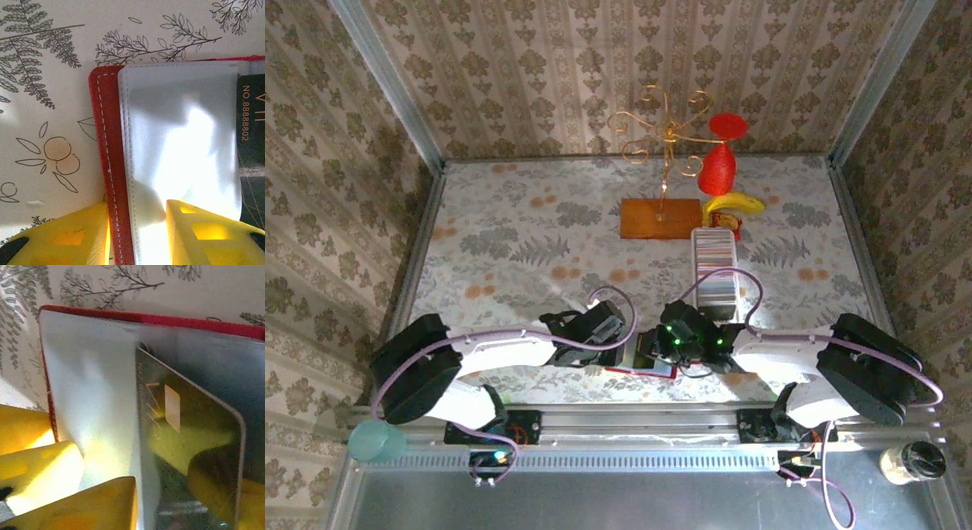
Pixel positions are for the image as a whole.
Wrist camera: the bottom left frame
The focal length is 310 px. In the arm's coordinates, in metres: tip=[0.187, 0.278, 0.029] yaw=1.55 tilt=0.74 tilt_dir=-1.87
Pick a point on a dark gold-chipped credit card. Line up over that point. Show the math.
Dark gold-chipped credit card: at (186, 477)
Spot straight below the gripper: (176, 492)
Error right in the image ≈ 0.006 m
Error up in the image ≈ 0.008 m
Image right, in the arm's axes = (cos(yaw), sin(yaw)) = (cos(1.55), sin(1.55)) = (0.021, 1.000)
Image up, in the arm's axes = (-sin(yaw), cos(yaw)) = (-1.000, 0.021)
Move = error right × image right + error up × image up = 0.006 × (0.021, 1.000) + 0.008 × (-1.000, 0.021) = (-0.008, 0.006) m
Target = tip + move = (0.187, 0.278) + (-0.008, 0.006) = (0.179, 0.284) m
Length of the move = √((-0.008)² + 0.006²) = 0.010 m
Already lined up (within 0.02 m)? 0.010 < 0.02, so yes
